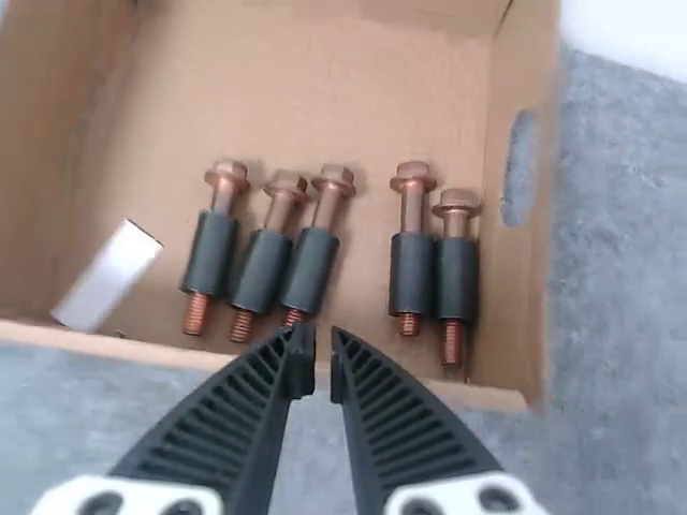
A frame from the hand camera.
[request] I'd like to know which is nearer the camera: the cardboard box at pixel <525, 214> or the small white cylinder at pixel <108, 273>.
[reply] the cardboard box
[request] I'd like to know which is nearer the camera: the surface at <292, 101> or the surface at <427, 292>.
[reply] the surface at <427, 292>
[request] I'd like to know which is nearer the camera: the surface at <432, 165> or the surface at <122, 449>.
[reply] the surface at <122, 449>
